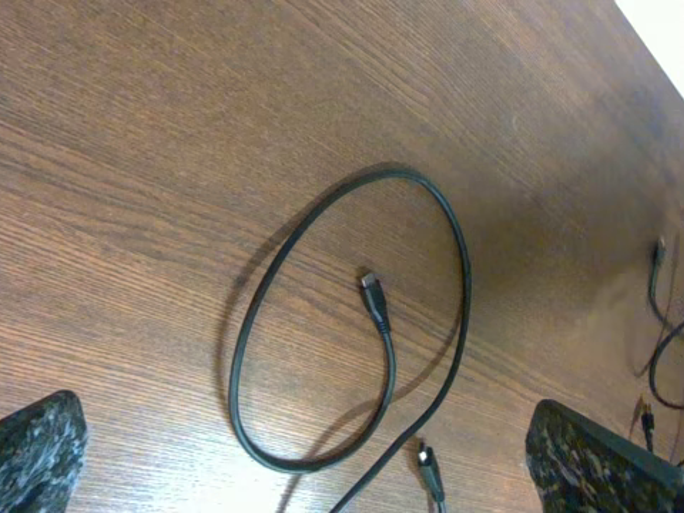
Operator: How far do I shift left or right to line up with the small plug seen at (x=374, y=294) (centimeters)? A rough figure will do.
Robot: Right: 4 centimeters.
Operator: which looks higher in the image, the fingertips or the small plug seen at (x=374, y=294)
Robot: The small plug seen at (x=374, y=294).
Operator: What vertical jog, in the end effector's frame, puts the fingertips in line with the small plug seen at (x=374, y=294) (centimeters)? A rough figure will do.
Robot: Down: 9 centimeters.
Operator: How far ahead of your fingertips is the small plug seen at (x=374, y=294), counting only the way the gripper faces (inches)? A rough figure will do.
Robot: 8 inches.
